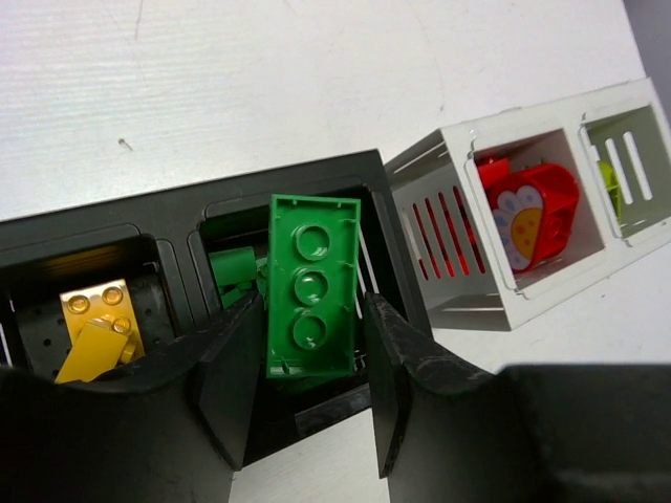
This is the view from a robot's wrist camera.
[request] Determine how far the end effector tips are from the green lego brick at (312, 256). (in cm) Number only.
[reply] 1.6
